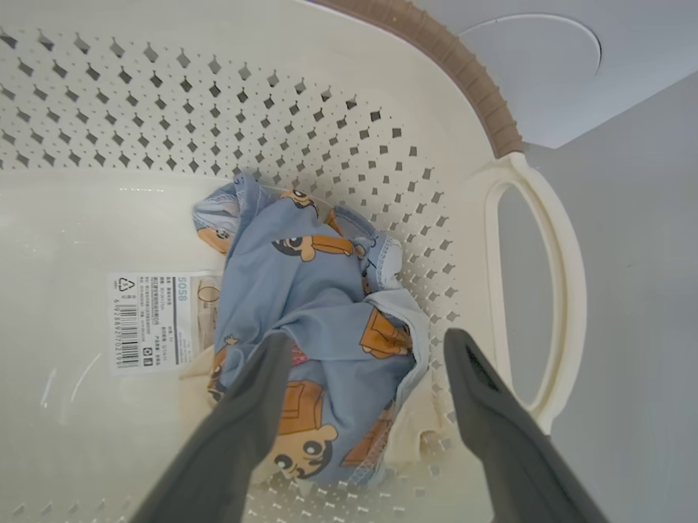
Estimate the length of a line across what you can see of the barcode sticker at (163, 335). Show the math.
Real size ≈ 5.5 cm
Edge pixels: (163, 273), (163, 370)
Size in the image = 370 - 273 = 97 px
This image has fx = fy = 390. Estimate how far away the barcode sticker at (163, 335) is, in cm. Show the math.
Depth = focal length · real size / size in the image = 390 · 5.5 / 97 = 22.1 cm
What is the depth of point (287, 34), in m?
0.144
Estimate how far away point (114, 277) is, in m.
0.213
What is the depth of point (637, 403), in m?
0.357
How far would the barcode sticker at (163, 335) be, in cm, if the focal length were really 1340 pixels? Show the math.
Depth = focal length · real size / size in the image = 1340 · 5.5 / 97 = 76.0 cm
